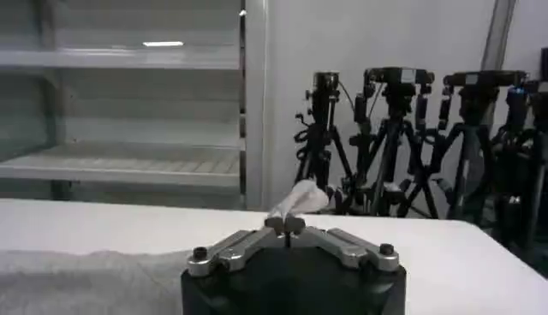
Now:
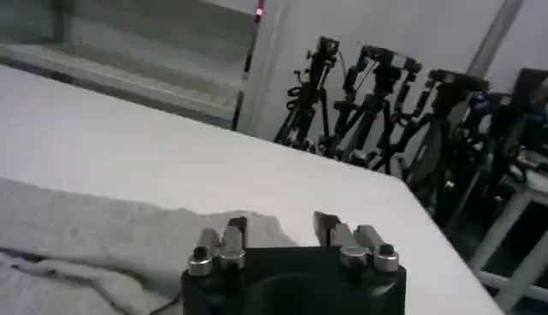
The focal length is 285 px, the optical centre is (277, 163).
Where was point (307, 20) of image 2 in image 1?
[296, 60]
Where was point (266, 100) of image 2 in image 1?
[273, 151]
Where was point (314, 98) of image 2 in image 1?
[325, 139]
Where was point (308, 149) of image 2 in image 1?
[333, 196]
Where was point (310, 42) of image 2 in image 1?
[306, 80]
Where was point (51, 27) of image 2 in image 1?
[45, 133]
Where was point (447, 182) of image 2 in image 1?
[511, 198]
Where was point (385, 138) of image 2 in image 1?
[416, 161]
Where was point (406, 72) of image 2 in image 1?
[418, 85]
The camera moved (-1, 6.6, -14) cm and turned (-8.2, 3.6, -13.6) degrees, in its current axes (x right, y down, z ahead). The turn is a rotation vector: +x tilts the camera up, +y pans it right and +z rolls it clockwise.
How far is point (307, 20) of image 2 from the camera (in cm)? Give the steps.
In image 1: (296, 60)
Lens distortion: small
With the camera's turn undone = (296, 60) rotated by (8.2, -3.6, 13.6) degrees = (309, 18)
Shift in x = 309 − 307 = 2 px, too small to triangulate
Depth by eye ≈ 137.3 cm
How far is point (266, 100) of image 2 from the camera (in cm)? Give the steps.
In image 1: (273, 151)
Lens distortion: small
With the camera's turn undone = (273, 151) rotated by (8.2, -3.6, 13.6) degrees = (263, 107)
Shift in y = 107 − 100 = 7 px, too small to triangulate
Depth by eye ≈ 146.5 cm
